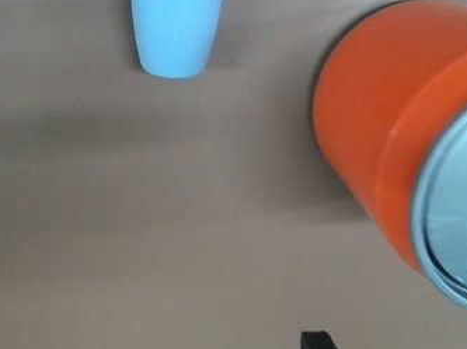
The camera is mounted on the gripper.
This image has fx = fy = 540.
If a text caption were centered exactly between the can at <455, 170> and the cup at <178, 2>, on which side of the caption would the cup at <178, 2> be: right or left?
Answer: left
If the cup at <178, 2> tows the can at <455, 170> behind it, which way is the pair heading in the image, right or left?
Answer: left
